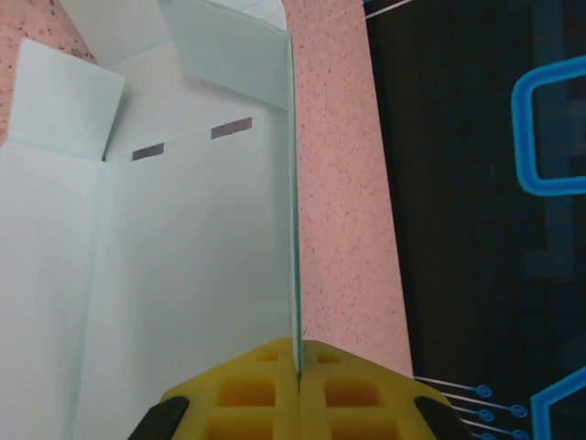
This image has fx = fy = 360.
- depth from camera for the paper box at (183, 275)
- The camera is 0.147m from the paper box at (183, 275).
- depth from camera for the point at (261, 244)
- The camera is 0.134m from the point at (261, 244).
- depth from camera for the point at (349, 376)
- The camera is 0.071m from the point at (349, 376).
- depth from camera for the point at (472, 328)
- The camera is 0.467m from the point at (472, 328).
